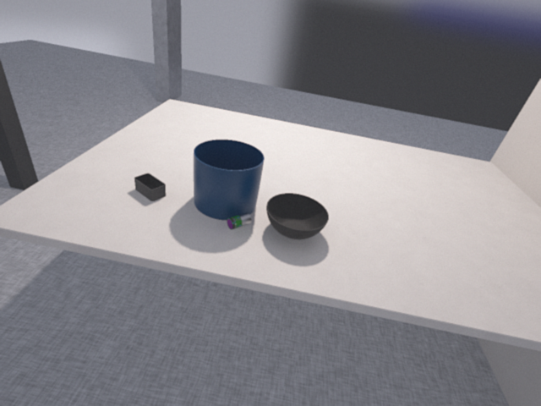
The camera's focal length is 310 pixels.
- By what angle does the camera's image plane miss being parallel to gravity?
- 34°.
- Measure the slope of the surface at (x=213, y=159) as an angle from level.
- 89°.
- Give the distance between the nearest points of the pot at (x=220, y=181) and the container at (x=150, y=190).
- 3 in.
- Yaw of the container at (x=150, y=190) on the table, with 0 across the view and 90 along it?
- 38°.
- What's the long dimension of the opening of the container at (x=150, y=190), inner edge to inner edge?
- 3 in.
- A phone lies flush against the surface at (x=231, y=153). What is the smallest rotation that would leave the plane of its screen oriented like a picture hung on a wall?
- 1°.
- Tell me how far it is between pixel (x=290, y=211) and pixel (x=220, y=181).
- 10 in.
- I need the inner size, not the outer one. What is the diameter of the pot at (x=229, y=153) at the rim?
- 8 in.
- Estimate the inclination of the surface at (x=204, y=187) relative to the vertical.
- 1°.
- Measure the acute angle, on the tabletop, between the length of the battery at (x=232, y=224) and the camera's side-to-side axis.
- 37°.
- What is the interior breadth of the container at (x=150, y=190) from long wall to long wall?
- 2 in.
